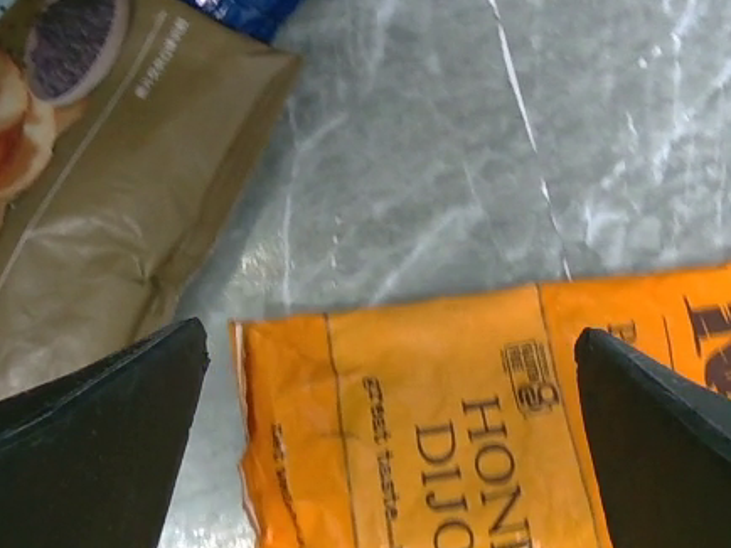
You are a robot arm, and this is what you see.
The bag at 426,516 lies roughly 15.0 cm from the fingertips.
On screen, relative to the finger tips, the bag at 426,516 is lower.
